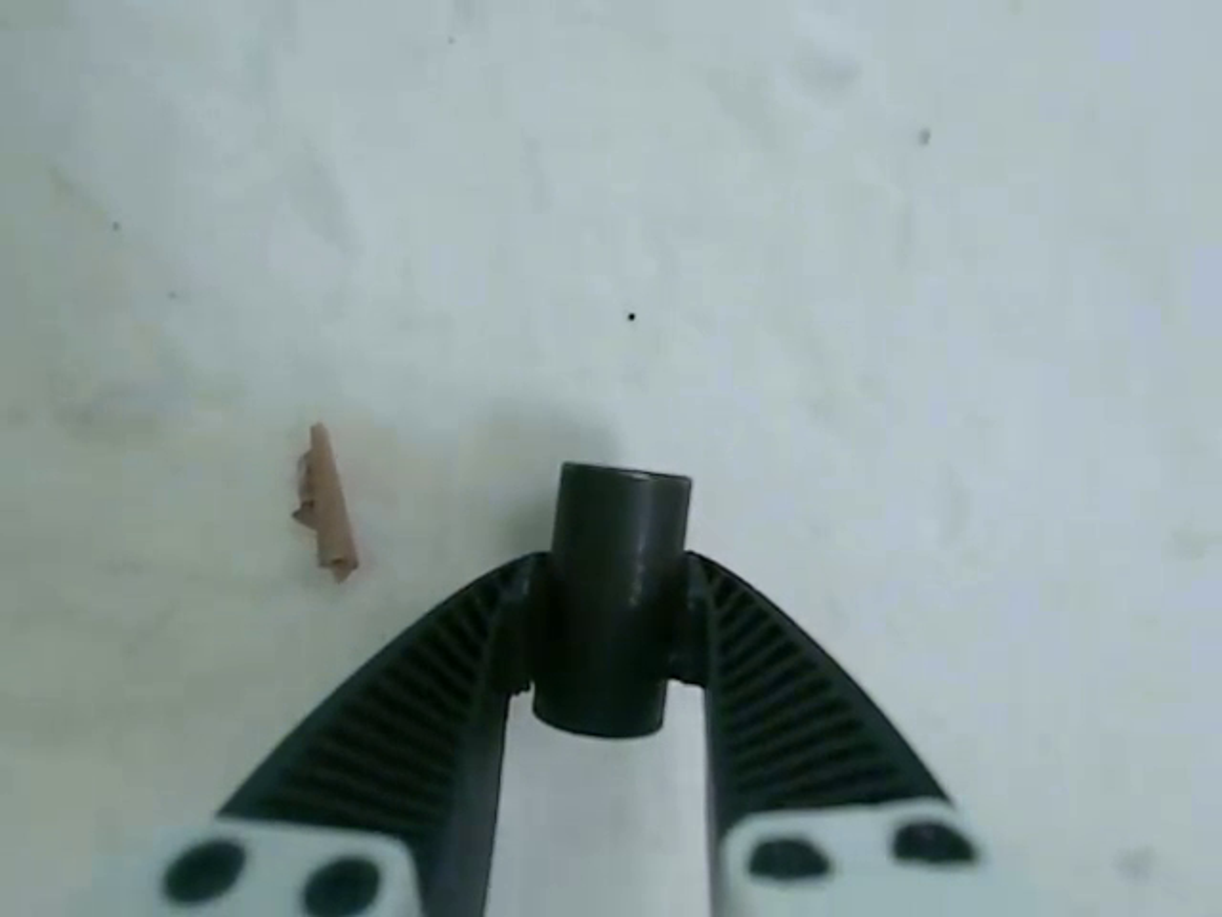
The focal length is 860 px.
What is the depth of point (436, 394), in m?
0.126
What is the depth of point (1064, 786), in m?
0.144
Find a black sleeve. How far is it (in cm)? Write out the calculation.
Position in the image: (621, 526)
Endpoints: (596, 736), (630, 471)
Size in the image = √((630 - 596)² + (736 - 471)²) = 267 px
Actual size ≈ 3.6 cm
Depth = focal length × actual size / size in the image = 860 × 3.6 / 267 = 11.6 cm
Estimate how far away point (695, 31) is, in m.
0.123
